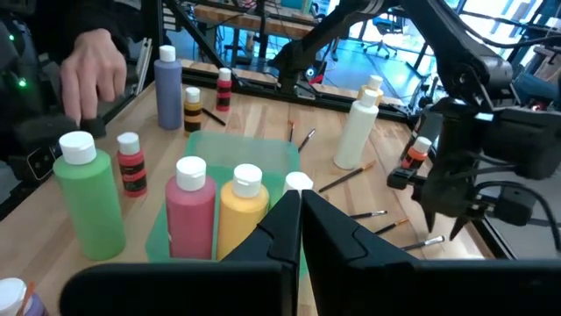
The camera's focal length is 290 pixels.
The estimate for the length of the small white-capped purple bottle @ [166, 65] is 164mm.
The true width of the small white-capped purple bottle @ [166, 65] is 45mm.
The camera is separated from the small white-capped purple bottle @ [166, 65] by 522mm.
